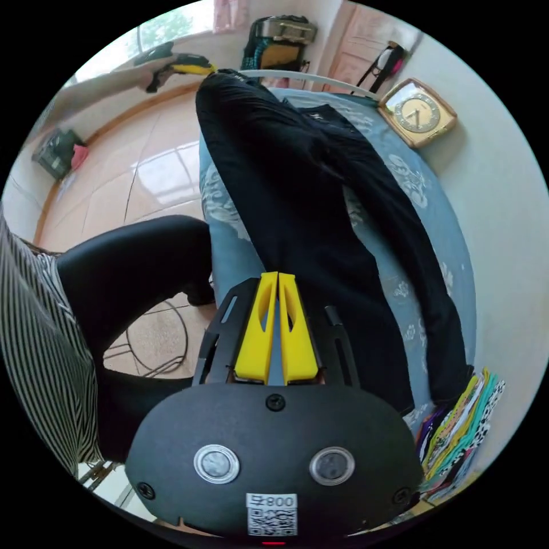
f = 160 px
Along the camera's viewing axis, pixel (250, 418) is 4 centimeters out.
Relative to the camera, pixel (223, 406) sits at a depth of 4 centimeters.
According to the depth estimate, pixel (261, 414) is 4 centimeters from the camera.
